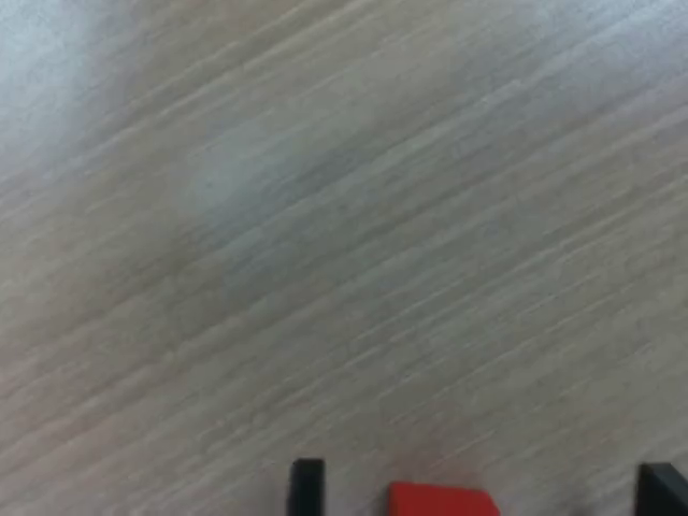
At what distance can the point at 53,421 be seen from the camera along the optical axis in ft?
0.554

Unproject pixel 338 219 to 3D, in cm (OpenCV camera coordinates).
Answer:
(-0.1, -1.0, 16.8)

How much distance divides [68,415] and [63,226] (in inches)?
1.89

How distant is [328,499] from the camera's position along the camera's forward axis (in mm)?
171

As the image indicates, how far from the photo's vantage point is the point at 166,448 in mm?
170

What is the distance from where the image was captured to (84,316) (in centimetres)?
16.8

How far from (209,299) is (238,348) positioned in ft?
0.048

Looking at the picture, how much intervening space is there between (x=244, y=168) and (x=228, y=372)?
52 mm

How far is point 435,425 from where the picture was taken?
17.1cm

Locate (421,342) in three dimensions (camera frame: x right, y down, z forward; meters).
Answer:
(0.020, 0.021, 0.170)

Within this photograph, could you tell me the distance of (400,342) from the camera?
0.556 feet

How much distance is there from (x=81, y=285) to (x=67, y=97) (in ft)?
0.154

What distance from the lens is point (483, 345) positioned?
0.170 m

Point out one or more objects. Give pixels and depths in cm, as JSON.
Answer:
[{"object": "tabletop", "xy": [344, 238], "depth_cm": 16.8}, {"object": "small red cube", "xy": [443, 500], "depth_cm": 16.3}]

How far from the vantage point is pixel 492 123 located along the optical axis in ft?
0.549
